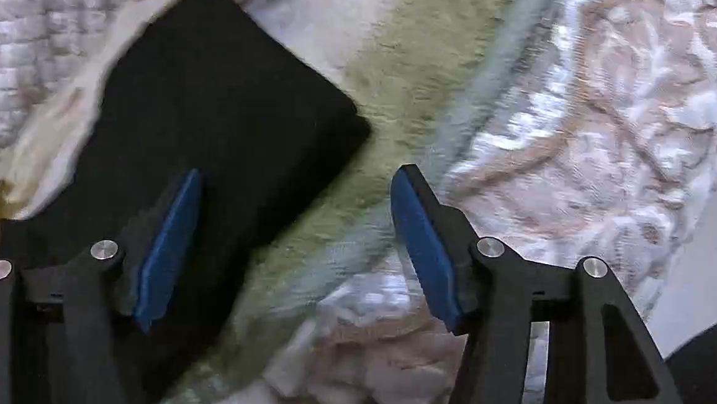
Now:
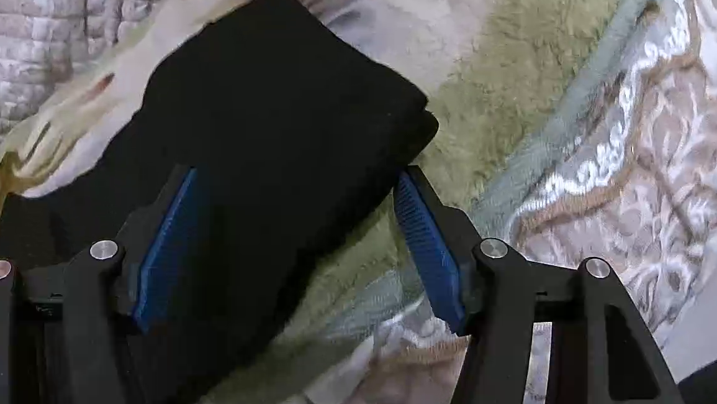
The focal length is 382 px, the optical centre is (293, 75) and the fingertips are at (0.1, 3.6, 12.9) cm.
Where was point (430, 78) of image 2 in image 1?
[347, 48]
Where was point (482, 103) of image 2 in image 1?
[400, 66]
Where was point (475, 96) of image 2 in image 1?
[393, 60]
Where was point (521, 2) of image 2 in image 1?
out of view
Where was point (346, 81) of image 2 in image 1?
[263, 69]
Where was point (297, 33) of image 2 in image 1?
[222, 23]
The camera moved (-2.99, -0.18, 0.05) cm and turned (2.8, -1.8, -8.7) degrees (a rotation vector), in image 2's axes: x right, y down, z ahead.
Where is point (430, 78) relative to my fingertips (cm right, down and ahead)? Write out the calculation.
Match in image 1: (347, 48)
Lens distortion: too large to triangulate
Depth by eye ≈ 15.6 cm
Right of the camera ≈ 5.9 cm
Down from the camera ≈ 0.1 cm
From the fingertips = (right, down, depth) − fingertips = (5.9, 0.1, 15.6) − (0.1, 3.6, 12.9) = (5.8, -3.5, 2.7) cm
Between the fingers? no
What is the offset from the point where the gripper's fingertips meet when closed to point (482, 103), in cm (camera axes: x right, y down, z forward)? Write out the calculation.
Match in image 1: (400, 66)
Lens distortion: too large to triangulate
Depth by eye ≈ 13.5 cm
Right of the camera ≈ 7.3 cm
Down from the camera ≈ 1.1 cm
From the fingertips = (right, down, depth) − fingertips = (7.3, 1.1, 13.5) − (0.1, 3.6, 12.9) = (7.2, -2.5, 0.6) cm
Between the fingers? no
